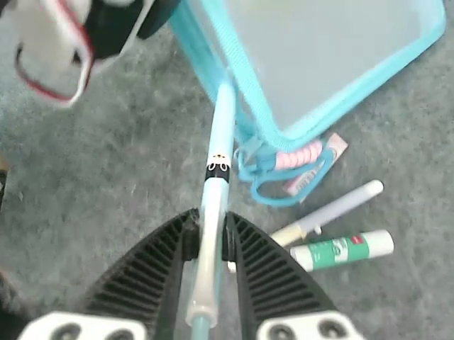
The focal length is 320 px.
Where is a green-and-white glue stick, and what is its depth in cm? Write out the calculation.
Position in the image: (331, 253)
Edges: (339, 238), (345, 263)
Size in pixels = sqrt((345 - 339)**2 + (263 - 238)**2) = 26 px
Physical size ~ 1.9 cm
Distance = focal length * physical size / size in pixels = 320 * 1.9 / 26 = 23.4 cm
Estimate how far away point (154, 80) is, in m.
0.24
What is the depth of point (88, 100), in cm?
23.8
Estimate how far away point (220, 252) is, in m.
0.13
